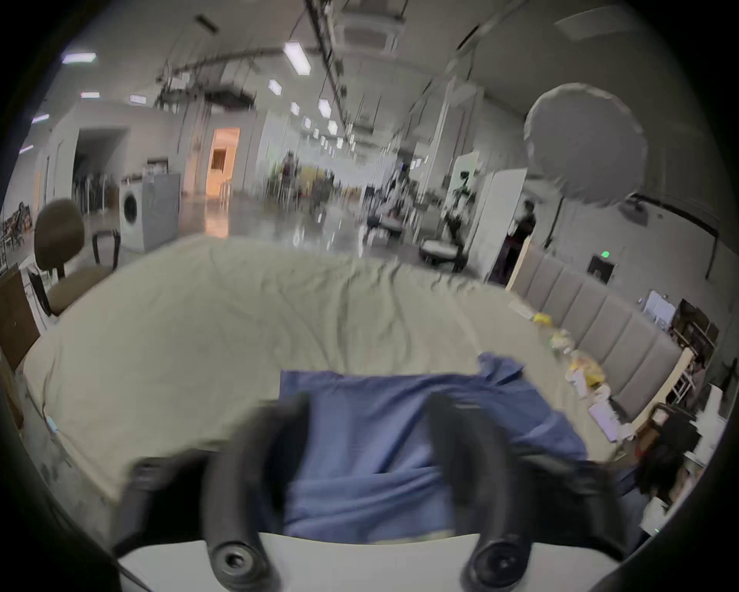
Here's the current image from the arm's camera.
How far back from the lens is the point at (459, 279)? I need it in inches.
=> 47.3 in
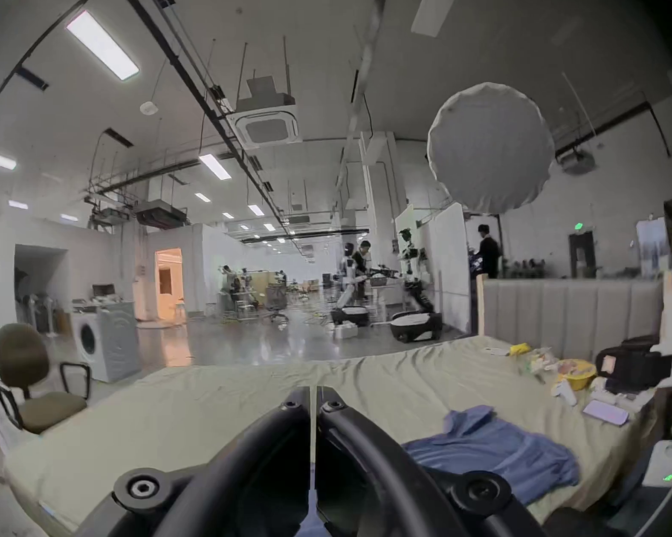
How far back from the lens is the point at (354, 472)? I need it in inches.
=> 2.3 in
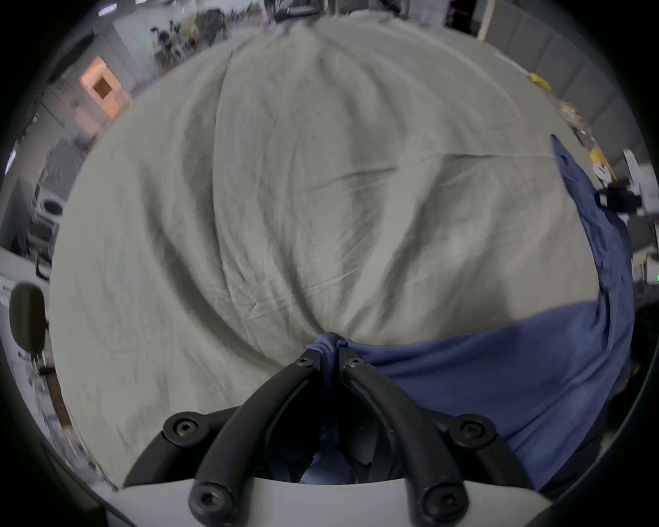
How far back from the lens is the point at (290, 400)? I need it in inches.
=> 2.4 in
